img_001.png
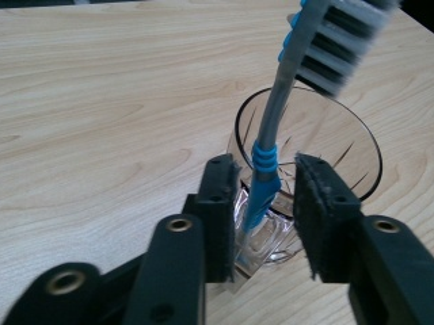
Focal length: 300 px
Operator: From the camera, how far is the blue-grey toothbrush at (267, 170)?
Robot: 0.082 m or so.
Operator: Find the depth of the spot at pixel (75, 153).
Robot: That's 0.234 m.
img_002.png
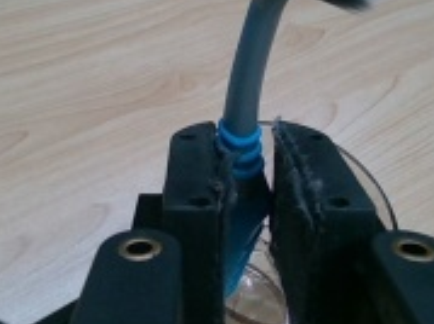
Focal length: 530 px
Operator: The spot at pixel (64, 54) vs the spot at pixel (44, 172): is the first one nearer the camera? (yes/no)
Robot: no
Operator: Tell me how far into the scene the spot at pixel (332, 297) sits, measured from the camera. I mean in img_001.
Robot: Roughly 0.200 m.
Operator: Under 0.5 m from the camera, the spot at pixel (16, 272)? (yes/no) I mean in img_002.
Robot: yes
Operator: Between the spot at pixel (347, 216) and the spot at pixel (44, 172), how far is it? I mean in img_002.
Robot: 0.227 m
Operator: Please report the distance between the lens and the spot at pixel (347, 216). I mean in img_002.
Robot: Depth: 0.078 m.
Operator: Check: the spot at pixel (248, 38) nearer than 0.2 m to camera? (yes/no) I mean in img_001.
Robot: no
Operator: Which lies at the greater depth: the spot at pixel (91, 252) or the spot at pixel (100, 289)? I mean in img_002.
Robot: The spot at pixel (91, 252) is deeper.
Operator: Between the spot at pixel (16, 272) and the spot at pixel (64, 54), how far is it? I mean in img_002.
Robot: About 0.149 m, straight-line.
